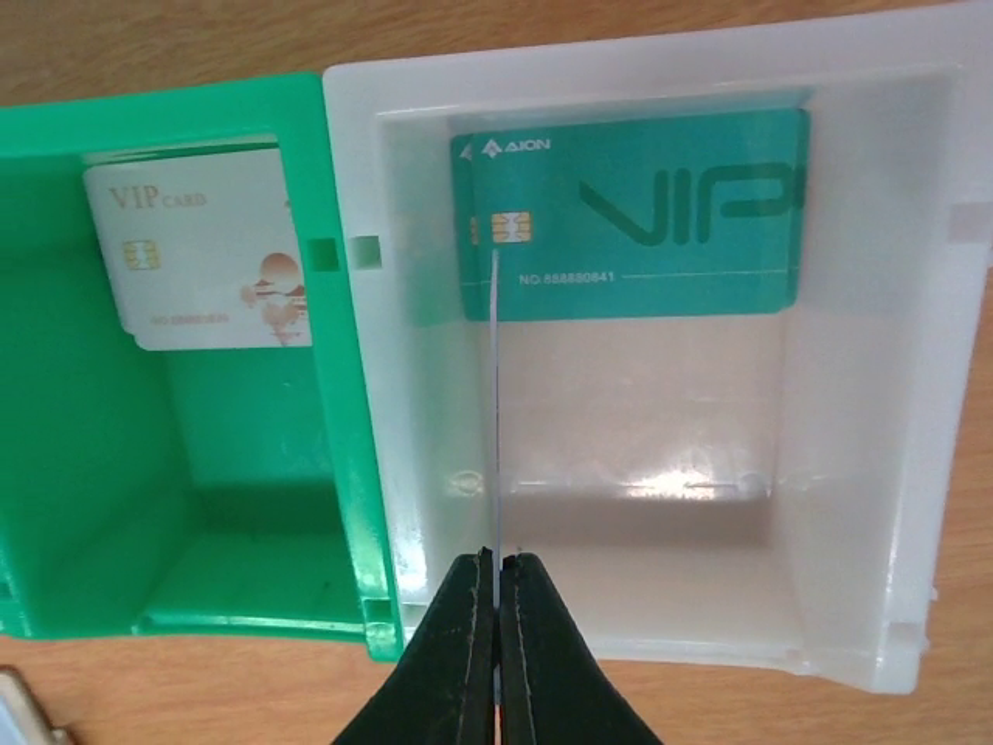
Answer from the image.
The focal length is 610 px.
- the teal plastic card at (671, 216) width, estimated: 5 cm.
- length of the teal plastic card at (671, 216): 9 cm.
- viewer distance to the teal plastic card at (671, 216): 16 cm.
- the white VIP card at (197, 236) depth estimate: 18 cm.
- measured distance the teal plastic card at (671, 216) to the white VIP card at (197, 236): 14 cm.
